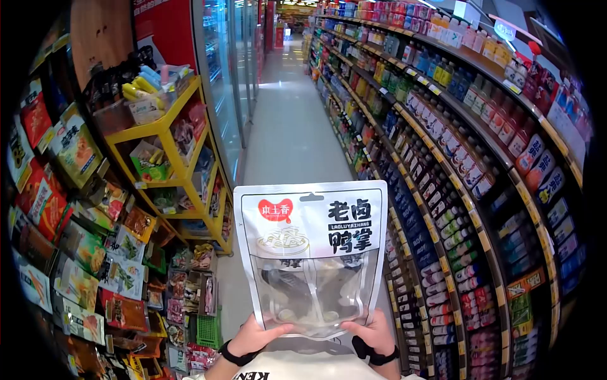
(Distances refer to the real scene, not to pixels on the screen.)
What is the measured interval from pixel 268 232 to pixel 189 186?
0.726 metres

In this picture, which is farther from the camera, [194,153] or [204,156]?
[204,156]

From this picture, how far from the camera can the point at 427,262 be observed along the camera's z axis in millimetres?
924

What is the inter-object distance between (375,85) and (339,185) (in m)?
1.571

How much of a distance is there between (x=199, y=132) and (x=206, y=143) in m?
0.246

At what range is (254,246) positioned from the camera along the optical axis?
0.760 ft

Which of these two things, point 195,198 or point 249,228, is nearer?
point 249,228

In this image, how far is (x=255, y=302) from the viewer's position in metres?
0.250

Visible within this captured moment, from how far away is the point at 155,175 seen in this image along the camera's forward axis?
2.127 ft

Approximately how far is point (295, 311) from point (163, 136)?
667 mm

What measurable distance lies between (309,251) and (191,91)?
883mm

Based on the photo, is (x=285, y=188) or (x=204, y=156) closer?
(x=285, y=188)

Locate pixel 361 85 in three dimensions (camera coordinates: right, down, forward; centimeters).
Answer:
(57.6, -98.2, 165.5)

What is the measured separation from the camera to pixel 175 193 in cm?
87.2

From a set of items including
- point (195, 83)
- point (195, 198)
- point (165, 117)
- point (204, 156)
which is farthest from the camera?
point (204, 156)

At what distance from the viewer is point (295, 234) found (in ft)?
0.745

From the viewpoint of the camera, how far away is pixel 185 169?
723mm

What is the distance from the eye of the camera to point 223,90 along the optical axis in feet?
4.665

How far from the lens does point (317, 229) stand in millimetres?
228

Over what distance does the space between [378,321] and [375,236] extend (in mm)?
157

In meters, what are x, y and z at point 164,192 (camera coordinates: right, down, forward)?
(-0.730, 0.030, 0.838)

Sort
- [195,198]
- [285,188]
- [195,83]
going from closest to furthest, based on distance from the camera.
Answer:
[285,188], [195,83], [195,198]

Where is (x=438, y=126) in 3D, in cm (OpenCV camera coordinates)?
(73.2, -32.3, 82.0)
